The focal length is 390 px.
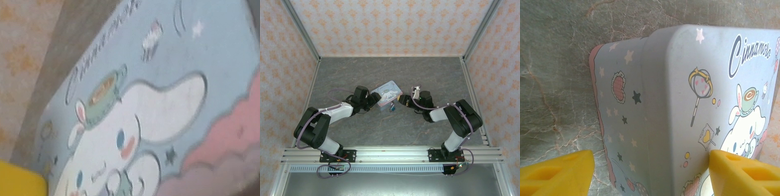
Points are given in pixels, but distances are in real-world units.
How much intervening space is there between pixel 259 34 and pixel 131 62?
0.229 feet

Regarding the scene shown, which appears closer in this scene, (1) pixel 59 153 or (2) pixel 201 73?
(2) pixel 201 73

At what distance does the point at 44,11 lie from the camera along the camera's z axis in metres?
0.768

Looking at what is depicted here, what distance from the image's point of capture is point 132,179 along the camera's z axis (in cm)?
12.9

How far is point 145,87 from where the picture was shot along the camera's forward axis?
143mm

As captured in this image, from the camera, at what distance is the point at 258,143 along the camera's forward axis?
85 millimetres

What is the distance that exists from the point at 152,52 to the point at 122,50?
29 millimetres

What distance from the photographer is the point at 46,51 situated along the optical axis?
2.506 ft

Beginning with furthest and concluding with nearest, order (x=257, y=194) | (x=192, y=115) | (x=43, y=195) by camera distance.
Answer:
1. (x=43, y=195)
2. (x=192, y=115)
3. (x=257, y=194)

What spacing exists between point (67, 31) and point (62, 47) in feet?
0.092

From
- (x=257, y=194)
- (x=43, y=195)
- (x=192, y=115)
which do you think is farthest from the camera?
(x=43, y=195)

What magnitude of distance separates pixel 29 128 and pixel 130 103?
0.499 metres

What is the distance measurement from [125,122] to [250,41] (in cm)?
6.3

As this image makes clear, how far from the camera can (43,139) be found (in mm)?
236

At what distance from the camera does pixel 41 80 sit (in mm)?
666

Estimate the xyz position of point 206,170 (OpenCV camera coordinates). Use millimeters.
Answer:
(20, 19, 98)

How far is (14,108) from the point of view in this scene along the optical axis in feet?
2.395

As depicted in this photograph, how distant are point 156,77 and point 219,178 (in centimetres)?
5.4

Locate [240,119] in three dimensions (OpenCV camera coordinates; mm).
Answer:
(27, 5, 93)

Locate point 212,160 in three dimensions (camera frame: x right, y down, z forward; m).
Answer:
(0.021, 0.016, 0.097)

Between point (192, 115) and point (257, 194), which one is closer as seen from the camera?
point (257, 194)

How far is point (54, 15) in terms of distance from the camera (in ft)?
2.551
